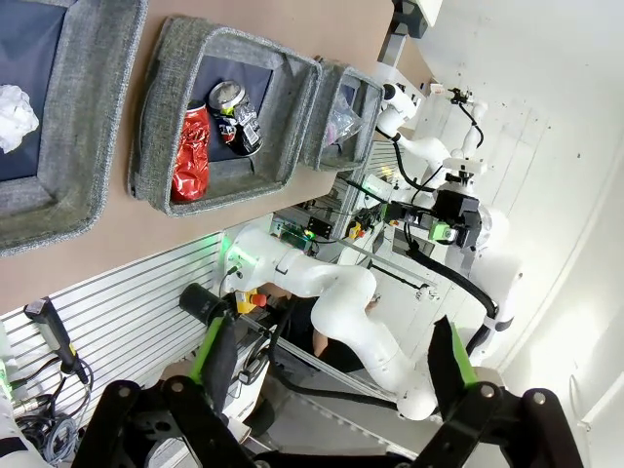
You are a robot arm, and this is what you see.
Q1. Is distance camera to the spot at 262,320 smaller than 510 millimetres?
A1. Nope

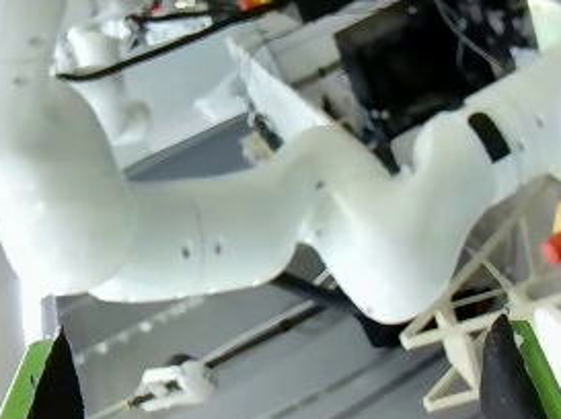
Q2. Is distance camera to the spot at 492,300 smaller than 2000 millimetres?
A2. Nope

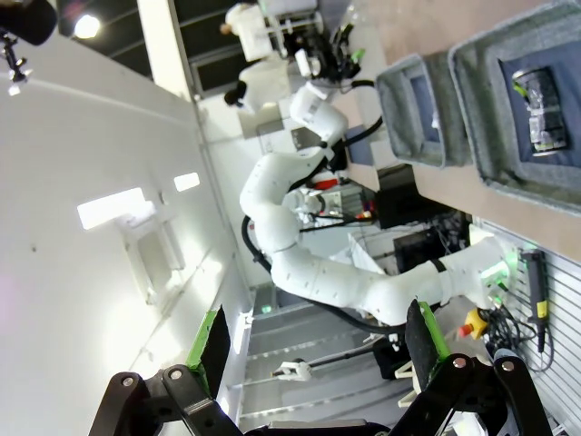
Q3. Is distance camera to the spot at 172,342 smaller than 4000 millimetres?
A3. Yep

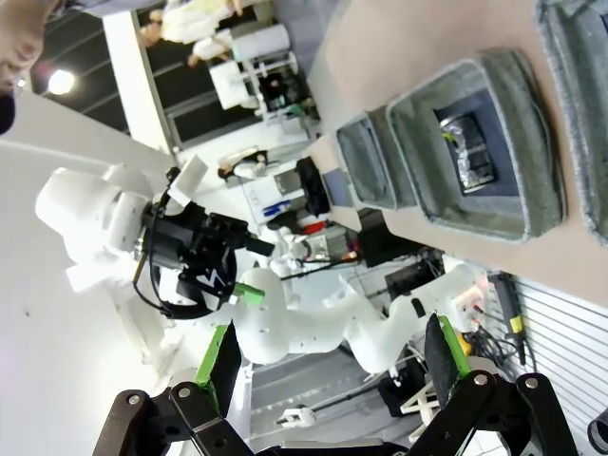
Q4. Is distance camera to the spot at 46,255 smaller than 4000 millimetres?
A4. Yep

